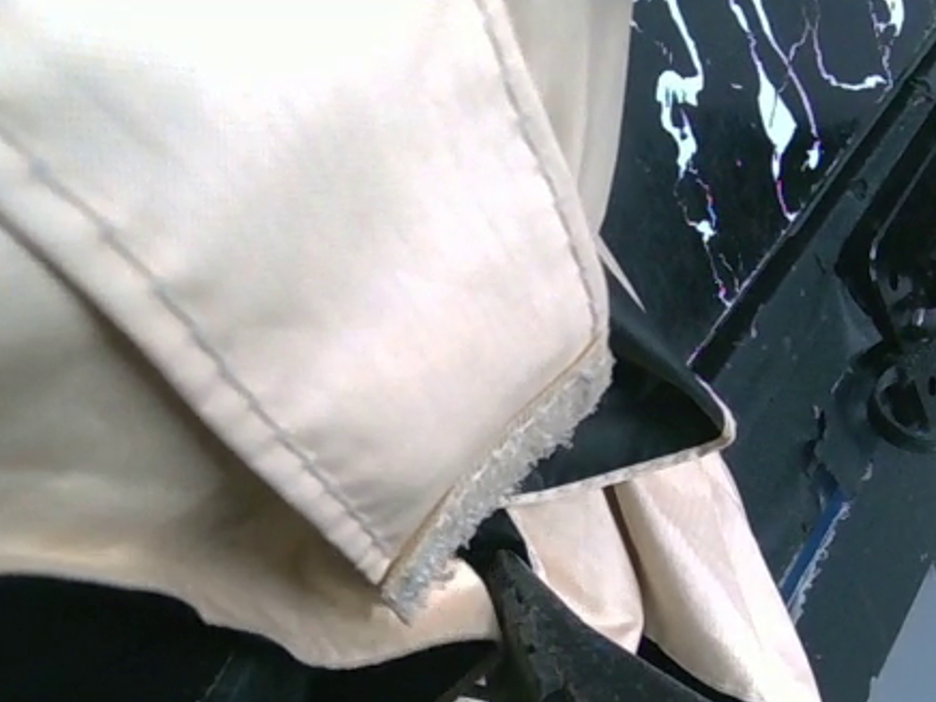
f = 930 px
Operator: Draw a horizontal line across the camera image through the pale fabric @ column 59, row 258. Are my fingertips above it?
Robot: No
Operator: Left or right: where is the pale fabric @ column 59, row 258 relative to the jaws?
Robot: Left
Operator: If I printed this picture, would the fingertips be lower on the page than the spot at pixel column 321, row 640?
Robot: No
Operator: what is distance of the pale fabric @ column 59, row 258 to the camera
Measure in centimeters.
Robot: 7cm
